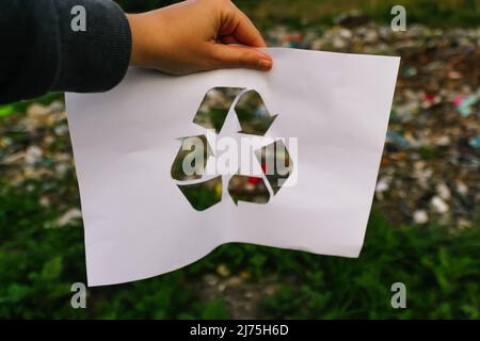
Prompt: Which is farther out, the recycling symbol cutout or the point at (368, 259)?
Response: recycling symbol cutout

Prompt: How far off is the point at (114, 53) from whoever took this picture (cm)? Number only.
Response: 53.2

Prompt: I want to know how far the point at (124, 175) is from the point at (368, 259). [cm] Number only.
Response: 32.4

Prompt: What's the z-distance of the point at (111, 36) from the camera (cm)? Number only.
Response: 52.8

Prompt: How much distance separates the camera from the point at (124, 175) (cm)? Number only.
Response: 56.6

